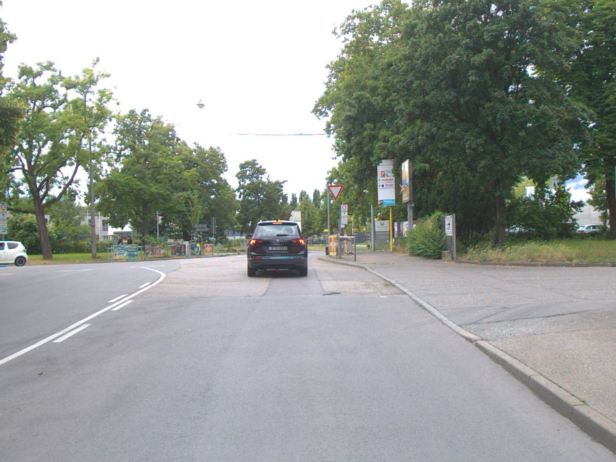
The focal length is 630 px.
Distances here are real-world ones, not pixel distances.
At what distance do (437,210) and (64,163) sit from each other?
31.5m

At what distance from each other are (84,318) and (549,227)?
92.9ft

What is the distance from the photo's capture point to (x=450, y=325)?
959 cm

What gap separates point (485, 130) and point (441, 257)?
5.19 meters

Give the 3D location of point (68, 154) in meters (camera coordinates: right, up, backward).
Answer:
(-16.07, 4.90, -43.05)

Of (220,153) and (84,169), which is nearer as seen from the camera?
(84,169)

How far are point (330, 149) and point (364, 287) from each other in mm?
32045

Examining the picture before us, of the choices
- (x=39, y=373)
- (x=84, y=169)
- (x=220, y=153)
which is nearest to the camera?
(x=39, y=373)

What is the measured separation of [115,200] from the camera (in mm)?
53575

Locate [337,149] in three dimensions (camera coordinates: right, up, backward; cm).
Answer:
(213, 565, -4625)

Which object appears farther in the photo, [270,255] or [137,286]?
[270,255]

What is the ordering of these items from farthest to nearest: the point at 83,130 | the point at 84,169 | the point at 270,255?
the point at 84,169 > the point at 83,130 > the point at 270,255

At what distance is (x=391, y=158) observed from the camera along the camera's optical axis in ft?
116

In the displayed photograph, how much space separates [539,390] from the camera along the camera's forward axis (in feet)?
19.0

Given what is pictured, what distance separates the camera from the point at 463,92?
22875 millimetres

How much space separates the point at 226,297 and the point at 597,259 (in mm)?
12630

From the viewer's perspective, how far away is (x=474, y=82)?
21.0m

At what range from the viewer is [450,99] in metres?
22.0

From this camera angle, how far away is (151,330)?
9.59 metres

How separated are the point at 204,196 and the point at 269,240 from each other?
2152 inches

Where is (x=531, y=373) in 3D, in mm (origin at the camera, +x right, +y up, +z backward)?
(2186, -1331, -6153)

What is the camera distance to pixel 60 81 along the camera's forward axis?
147 feet
